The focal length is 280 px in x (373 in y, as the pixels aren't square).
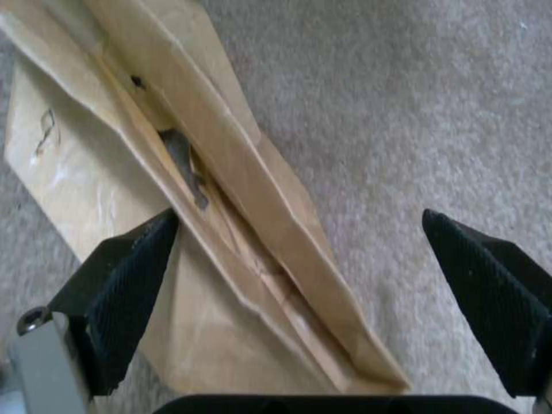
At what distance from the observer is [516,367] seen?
76 mm

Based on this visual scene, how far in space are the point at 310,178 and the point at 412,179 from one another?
0.069 m

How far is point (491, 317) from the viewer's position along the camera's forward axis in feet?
0.278

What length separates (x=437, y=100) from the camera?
199mm

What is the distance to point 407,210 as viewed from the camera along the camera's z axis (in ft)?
0.556

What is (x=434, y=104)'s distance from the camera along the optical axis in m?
0.197

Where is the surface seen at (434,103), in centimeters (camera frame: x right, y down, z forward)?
(11.2, -5.5, 19.7)

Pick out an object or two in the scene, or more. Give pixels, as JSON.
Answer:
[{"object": "folded bag", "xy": [230, 173]}]

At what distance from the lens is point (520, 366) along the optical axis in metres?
0.075

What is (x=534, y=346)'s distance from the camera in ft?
0.232

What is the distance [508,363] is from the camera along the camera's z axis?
7.9 centimetres

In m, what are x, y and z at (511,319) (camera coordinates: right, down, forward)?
(0.065, 0.023, 0.077)

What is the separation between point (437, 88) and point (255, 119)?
14.0 centimetres
